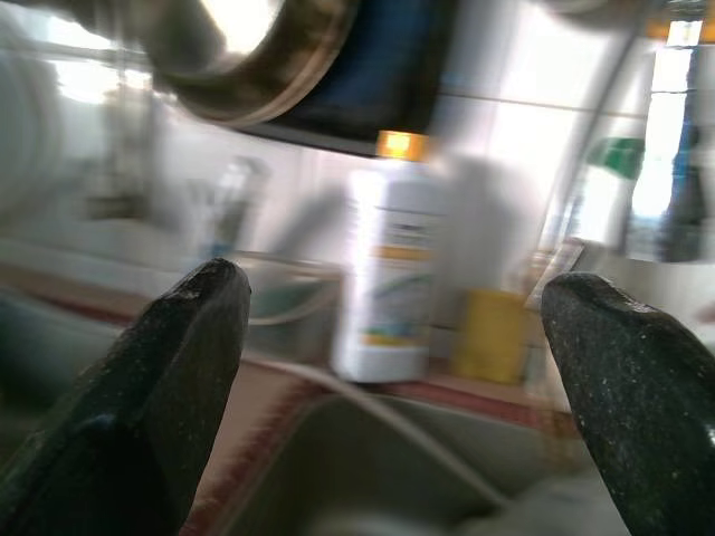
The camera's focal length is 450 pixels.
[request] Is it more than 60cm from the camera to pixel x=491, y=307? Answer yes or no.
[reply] no
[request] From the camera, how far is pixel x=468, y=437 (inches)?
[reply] 16.2
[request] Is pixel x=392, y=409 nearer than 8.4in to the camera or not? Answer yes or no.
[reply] no
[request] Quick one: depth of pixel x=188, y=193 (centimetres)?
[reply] 52.5
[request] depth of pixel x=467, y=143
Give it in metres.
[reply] 0.454
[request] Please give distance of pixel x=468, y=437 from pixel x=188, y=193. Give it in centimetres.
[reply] 40.1
